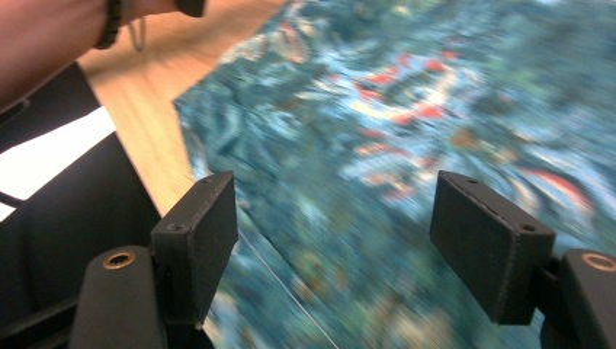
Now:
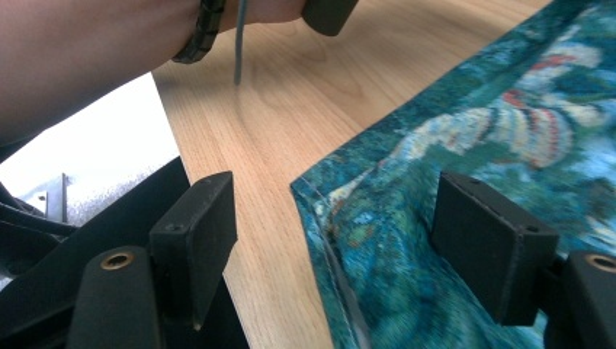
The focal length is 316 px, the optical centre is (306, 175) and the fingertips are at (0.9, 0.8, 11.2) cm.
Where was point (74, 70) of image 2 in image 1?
[24, 54]
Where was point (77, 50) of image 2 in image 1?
[25, 39]
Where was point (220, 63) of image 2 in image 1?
[130, 52]
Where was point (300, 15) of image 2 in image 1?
[176, 7]
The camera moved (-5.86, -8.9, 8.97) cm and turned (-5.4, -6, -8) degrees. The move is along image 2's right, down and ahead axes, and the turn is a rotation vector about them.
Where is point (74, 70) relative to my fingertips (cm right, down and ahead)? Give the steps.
Same point in image 1: (24, 54)
Lens distortion: small
Without the rotation = (24, 54) rotated by (5.4, 6, 8) degrees = (88, -5)
Parallax in y = -5 - 70 = -75 px
Pixels from centre = -5 - 175 = -180 px
Depth = (focal length × move down - pixels from centre × move ahead) / parallax = (316 × (-8.9) - (-180) × 8.97) / (-75) = (-2812.4 - (-1614.6)) / (-75) = -1197.8 / (-75) = 16.0 cm
Right of the camera ≈ -11.9 cm
Down from the camera ≈ -5.4 cm
Offset = (right, down, depth) - fingertips = (-11.9, -5.4, 16.0) - (0.9, 0.8, 11.2) = (-12.8, -6.2, 4.8) cm
Between the fingers? no
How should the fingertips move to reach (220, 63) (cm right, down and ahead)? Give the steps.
Same point in image 1: (130, 52)
Lens distortion: small
Without the rotation = (130, 52) rotated by (5.4, 6, 8) degrees = (185, 2)
Parallax in y = 2 - 63 = -61 px
Pixels from centre = 2 - 175 = -173 px
Depth = (focal length × move down - pixels from centre × move ahead) / parallax = (316 × (-8.9) - (-173) × 8.97) / (-61) = (-2812.4 - (-1551.81)) / (-61) = -1260.59 / (-61) = 20.7 cm
Right of the camera = (x - centre x) × depth / focal length = (220 - 306) × 20.7 / 316 = -5.6 cm
Down from the camera = (y - centre y) × depth / focal length = (63 - 175) × 20.7 / 316 = -7.3 cm
Offset = (right, down, depth) - fingertips = (-5.6, -7.3, 20.7) - (0.9, 0.8, 11.2) = (-6.5, -8.1, 9.5) cm
Between the fingers? no
